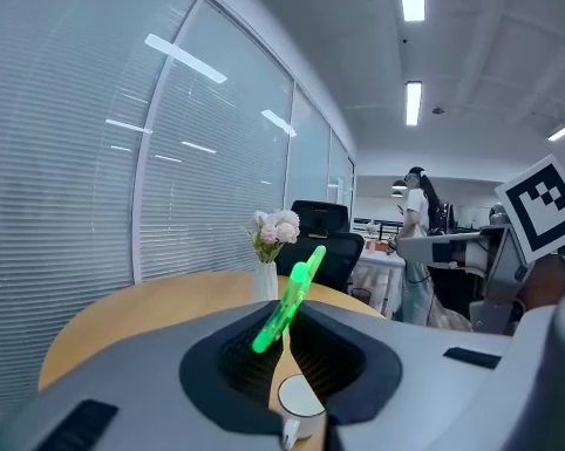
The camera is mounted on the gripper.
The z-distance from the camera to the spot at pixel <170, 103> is 0.633m.
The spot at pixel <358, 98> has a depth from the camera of 2.897m.
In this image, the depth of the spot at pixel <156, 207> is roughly 0.686m.
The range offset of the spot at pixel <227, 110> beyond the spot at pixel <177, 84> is 0.274m.
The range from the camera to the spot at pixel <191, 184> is 0.812m.
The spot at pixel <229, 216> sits 1.044m from the camera.
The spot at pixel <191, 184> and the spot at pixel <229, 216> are 0.302m apart.
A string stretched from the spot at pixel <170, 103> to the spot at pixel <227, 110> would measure 0.355m.
